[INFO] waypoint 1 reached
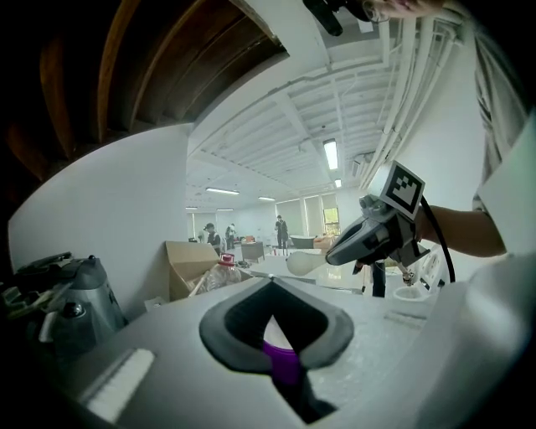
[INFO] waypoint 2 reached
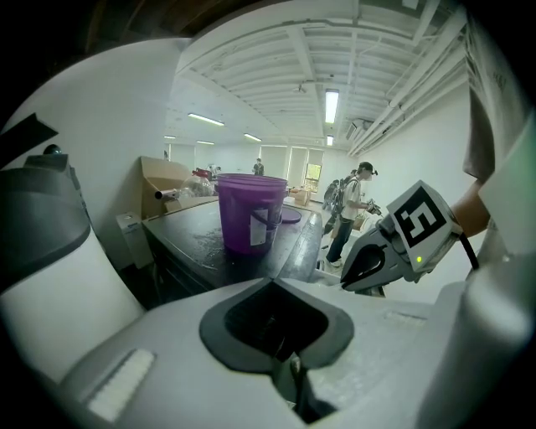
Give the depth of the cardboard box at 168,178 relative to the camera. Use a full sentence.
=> The cardboard box at 168,178 has a depth from the camera of 0.99 m.
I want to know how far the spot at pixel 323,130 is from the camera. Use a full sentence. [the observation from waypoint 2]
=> From the look of it, the spot at pixel 323,130 is 3.17 m from the camera.
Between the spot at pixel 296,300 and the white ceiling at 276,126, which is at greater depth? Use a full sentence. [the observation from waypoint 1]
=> Of the spot at pixel 296,300 and the white ceiling at 276,126, the camera is farther from the white ceiling at 276,126.
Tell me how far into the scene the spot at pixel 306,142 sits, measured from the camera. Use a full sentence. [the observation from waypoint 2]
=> From where the picture was taken, the spot at pixel 306,142 is about 4.13 m away.
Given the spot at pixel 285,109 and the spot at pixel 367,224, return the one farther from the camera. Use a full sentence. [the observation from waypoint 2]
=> Of the two, the spot at pixel 285,109 and the spot at pixel 367,224, the farther is the spot at pixel 285,109.
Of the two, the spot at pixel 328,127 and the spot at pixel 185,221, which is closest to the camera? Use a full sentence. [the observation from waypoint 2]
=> The spot at pixel 328,127 and the spot at pixel 185,221 differ in depth, and the closer of them is the spot at pixel 185,221.
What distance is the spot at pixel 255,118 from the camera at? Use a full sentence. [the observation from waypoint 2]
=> The camera sees the spot at pixel 255,118 at a depth of 3.15 m.
